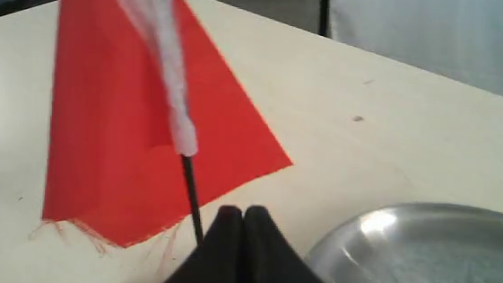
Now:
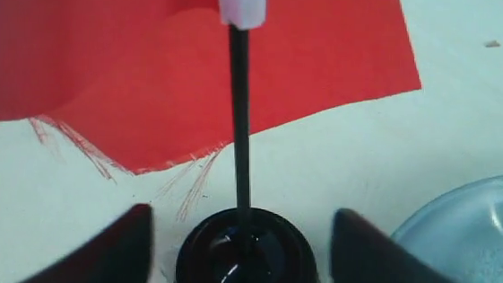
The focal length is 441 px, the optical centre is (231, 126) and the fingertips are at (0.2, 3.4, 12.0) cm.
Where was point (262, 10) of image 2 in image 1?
[195, 147]
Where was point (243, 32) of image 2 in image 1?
[187, 157]
